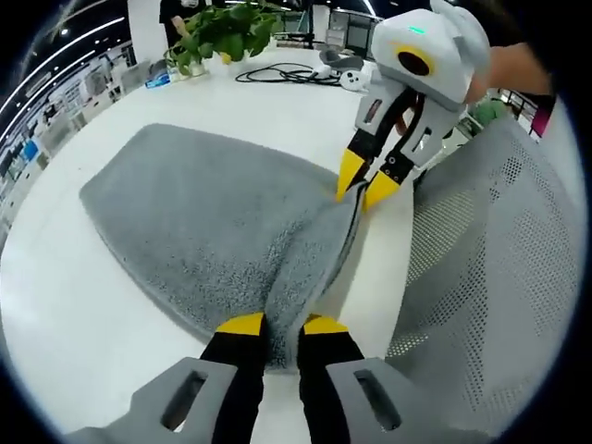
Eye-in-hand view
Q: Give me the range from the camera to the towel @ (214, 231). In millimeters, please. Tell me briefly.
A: The towel @ (214, 231) lies at roughly 151 mm from the camera.
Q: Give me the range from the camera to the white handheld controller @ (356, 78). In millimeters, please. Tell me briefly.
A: The white handheld controller @ (356, 78) lies at roughly 377 mm from the camera.
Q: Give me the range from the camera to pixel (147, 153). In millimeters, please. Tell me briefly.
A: Pixel (147, 153) lies at roughly 206 mm from the camera.
